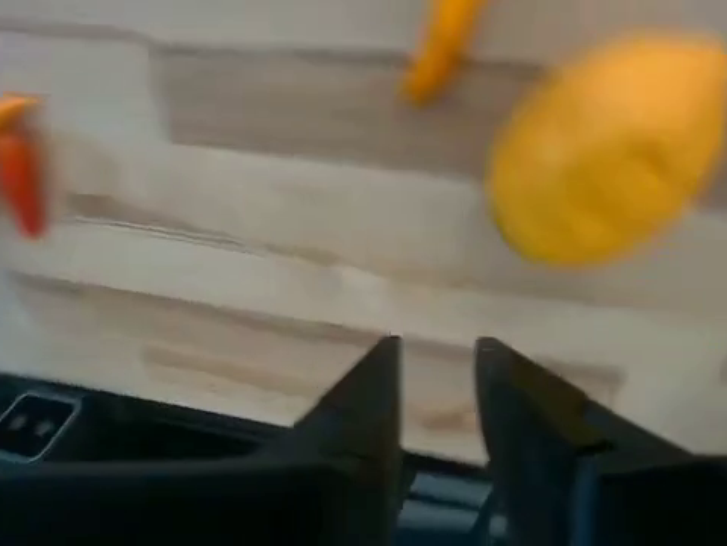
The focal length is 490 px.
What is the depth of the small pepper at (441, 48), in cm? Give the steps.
True size ≈ 1.4 cm
Endpoints: (423, 41), (464, 57)
Size in pixels = √((464 - 423)² + (57 - 41)²) = 44 px
Distance = focal length × true size / size in pixels = 490 × 1.4 / 44 = 15.6 cm
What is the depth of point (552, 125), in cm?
13.3
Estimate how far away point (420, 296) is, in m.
0.23
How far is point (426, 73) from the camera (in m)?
0.17
